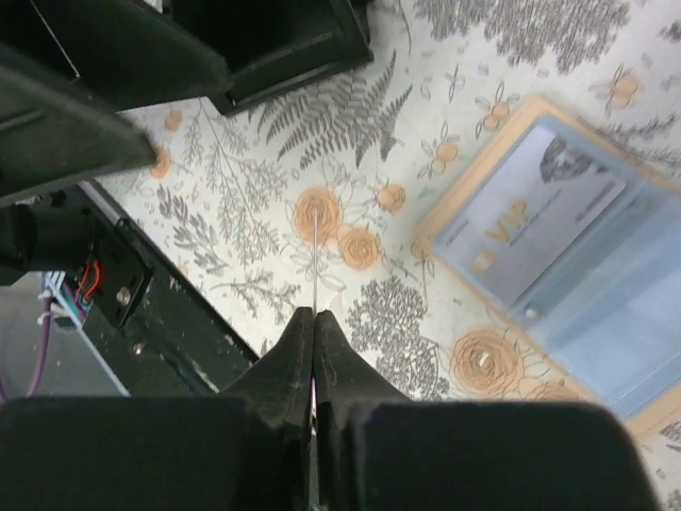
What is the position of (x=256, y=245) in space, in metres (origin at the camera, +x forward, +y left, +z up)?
(0.351, 0.065, 0.008)

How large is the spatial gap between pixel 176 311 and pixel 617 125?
13.33 inches

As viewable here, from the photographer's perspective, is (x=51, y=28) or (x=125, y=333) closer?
(x=51, y=28)

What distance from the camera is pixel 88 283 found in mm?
434

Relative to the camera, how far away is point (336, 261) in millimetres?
318

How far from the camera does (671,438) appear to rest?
0.228m

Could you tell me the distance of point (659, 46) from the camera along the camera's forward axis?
0.234 metres

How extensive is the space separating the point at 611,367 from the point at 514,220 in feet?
0.293

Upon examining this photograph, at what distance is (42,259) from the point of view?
391 mm

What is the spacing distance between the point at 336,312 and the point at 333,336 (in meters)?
0.205

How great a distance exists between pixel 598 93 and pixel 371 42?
5.60 inches

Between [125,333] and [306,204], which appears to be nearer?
[306,204]

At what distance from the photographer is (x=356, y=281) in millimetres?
310

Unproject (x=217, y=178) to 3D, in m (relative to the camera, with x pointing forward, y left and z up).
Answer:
(0.372, 0.101, 0.063)

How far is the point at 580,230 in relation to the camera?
248 millimetres

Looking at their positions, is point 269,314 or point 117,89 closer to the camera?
point 117,89

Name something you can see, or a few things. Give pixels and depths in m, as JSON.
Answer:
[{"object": "open card holder", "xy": [597, 276], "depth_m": 0.244}]

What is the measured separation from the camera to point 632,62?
239 mm
